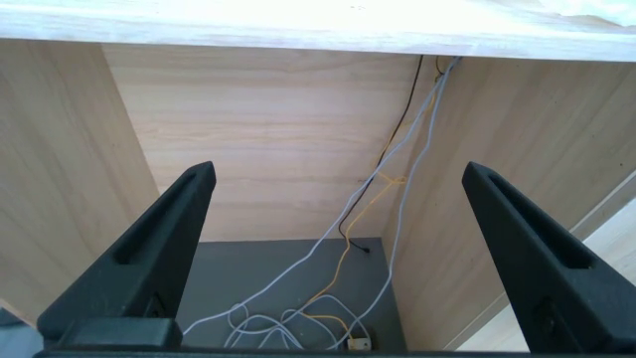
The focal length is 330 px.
Depth of the point at (33, 31) from the viewer (cm)?
about 20.8 centimeters

Compare the point at (233, 33) with the point at (331, 93): which one is closer to the camera?
the point at (233, 33)

depth check: the point at (531, 299) beyond the point at (32, 308)? (yes/no)
no

